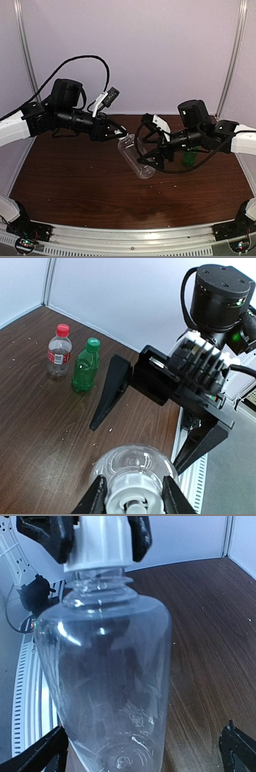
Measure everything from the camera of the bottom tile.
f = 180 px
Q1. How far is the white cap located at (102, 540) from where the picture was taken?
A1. About 6.1 cm

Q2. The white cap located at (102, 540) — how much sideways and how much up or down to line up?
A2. Left by 1.7 cm and up by 9.9 cm

